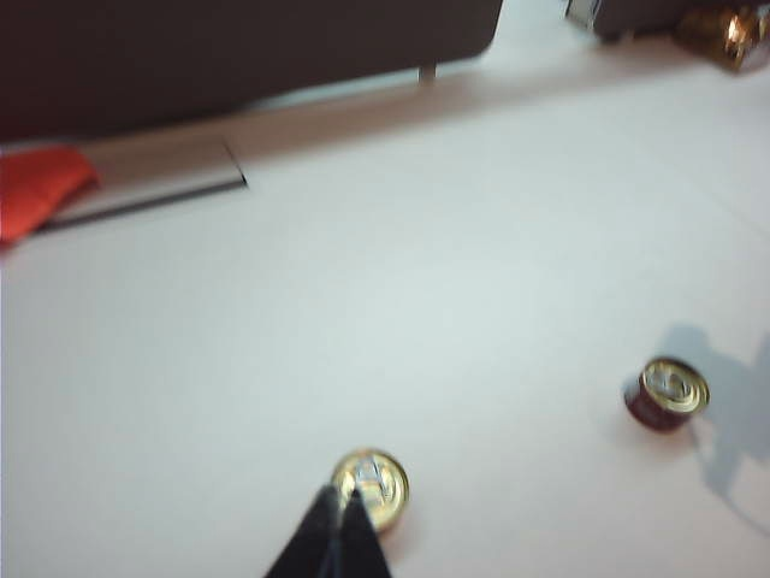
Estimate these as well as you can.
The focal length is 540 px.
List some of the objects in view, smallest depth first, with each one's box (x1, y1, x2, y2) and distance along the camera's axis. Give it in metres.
small gold tin can: [331, 448, 409, 532]; 0.339 m
small gold tin can: [624, 358, 710, 431]; 0.444 m
shiny gold object: [641, 358, 710, 414]; 0.447 m
dark grey panel: [0, 0, 502, 141]; 0.551 m
red cloth: [0, 147, 99, 242]; 0.556 m
shiny gold object: [674, 7, 770, 71]; 0.904 m

